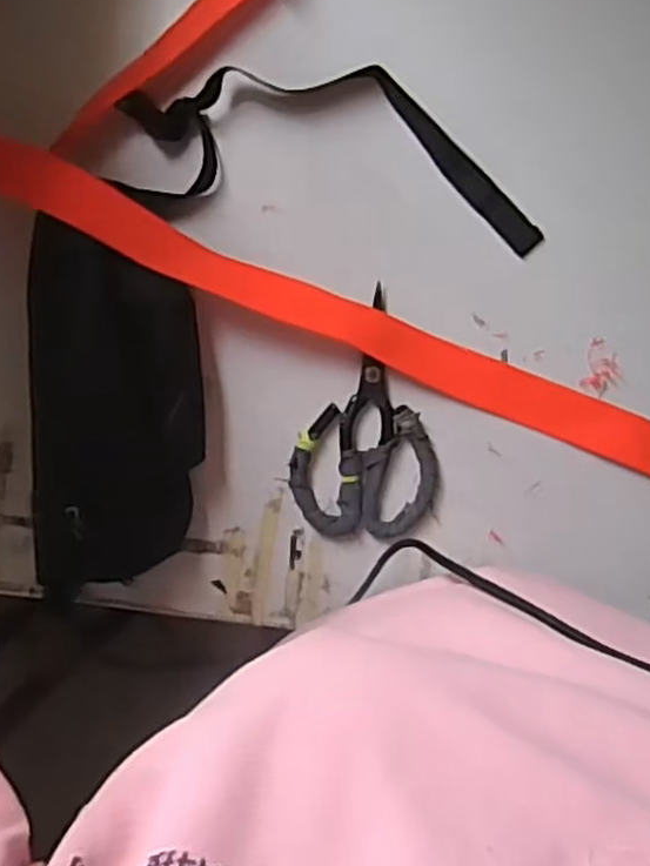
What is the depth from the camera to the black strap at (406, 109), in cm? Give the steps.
Edge pixels: (124, 186), (537, 247)
True size across the line of sight ≈ 30.6 cm
Size in the image = √((537 - 124)² + (247 - 186)²) = 417 px
Focal length ≈ 810 px
Distance from the camera = focal length · true size / size in the image = 810 · 30.6 / 417 = 59.4 cm
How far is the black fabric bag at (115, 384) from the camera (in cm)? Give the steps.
Edge pixels: (61, 223), (70, 600)
True size across the line of sight ≈ 26.3 cm
Size in the image = √((70 - 61)² + (600 - 223)²) = 377 px
Distance from the camera = focal length · true size / size in the image = 810 · 26.3 / 377 = 56.5 cm
